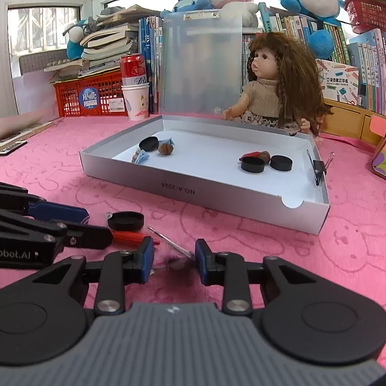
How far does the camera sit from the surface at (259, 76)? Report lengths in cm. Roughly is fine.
about 40 centimetres
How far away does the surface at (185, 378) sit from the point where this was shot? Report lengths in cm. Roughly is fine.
about 3 centimetres
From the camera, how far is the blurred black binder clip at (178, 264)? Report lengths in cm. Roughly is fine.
about 17 centimetres
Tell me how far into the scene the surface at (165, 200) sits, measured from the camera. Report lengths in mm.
about 238 millimetres
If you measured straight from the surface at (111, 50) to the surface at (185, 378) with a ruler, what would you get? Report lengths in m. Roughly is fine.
about 0.71 metres
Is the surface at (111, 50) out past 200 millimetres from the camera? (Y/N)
Y
